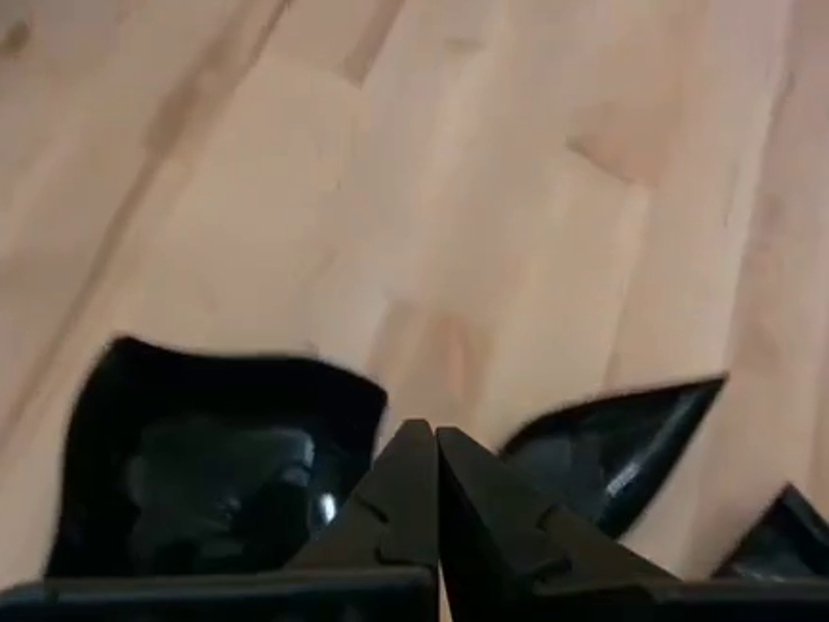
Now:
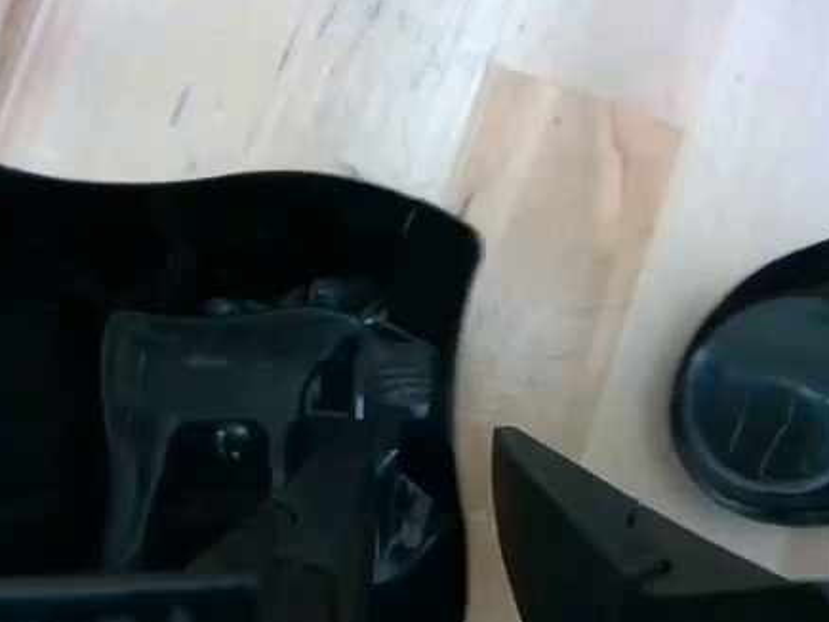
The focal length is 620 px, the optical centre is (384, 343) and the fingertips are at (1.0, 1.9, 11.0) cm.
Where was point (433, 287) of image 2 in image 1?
[356, 420]
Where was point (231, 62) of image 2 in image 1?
[246, 276]
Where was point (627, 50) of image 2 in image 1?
[468, 293]
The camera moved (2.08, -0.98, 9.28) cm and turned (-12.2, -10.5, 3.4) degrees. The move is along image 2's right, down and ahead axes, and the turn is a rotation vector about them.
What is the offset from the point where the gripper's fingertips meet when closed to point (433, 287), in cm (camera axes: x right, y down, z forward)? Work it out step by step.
Match in image 1: (356, 420)
Lens distortion: small
Without the rotation = (356, 420) rotated by (12.2, 10.5, -3.4) degrees = (471, 285)
Disparity in x = 471 - 433 = 38 px
Pixels from centre = 471 - 384 = 87 px
Depth = (focal length * move right - pixels from centre * move ahead) / disparity = (620 * 2.08 - 87 * 9.28) / 38 = (1289.6 - 807.36) / 38 = 482.24 / 38 = 12.7 cm
Right of the camera = (x - centre x) * depth / focal length = (433 - 384) * 12.7 / 620 = 1.0 cm
Down from the camera = (y - centre y) * depth / focal length = (287 - 343) * 12.7 / 620 = -1.1 cm
Offset = (right, down, depth) - fingertips = (1.0, -1.1, 12.7) - (1.0, 1.9, 11.0) = (0.0, -3.0, 1.7) cm
Between the fingers? no
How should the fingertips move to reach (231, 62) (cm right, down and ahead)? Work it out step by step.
Match in image 1: (246, 276)
Lens distortion: small
Without the rotation = (246, 276) rotated by (12.2, 10.5, -3.4) degrees = (351, 146)
Disparity in x = 351 - 231 = 120 px
Pixels from centre = 351 - 384 = -33 px
Depth = (focal length * move right - pixels from centre * move ahead) / disparity = (620 * 2.08 - (-33) * 9.28) / 120 = (1289.6 - (-306.24)) / 120 = 1595.84 / 120 = 13.3 cm
Right of the camera = (x - centre x) * depth / focal length = (231 - 384) * 13.3 / 620 = -3.3 cm
Down from the camera = (y - centre y) * depth / focal length = (62 - 343) * 13.3 / 620 = -6.0 cm
Offset = (right, down, depth) - fingertips = (-3.3, -6.0, 13.3) - (1.0, 1.9, 11.0) = (-4.3, -7.9, 2.3) cm
Between the fingers? no
